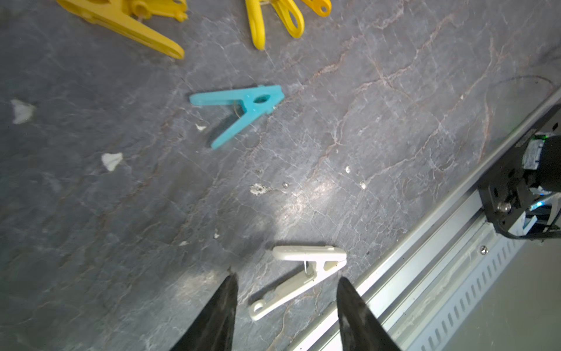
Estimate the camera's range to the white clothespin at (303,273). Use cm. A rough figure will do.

Approximately 15 centimeters.

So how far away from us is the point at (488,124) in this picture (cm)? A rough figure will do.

Approximately 23 centimeters.

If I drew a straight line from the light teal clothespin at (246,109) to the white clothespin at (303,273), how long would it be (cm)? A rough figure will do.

Approximately 12 centimeters.

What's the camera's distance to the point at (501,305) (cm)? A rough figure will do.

Approximately 24 centimeters.

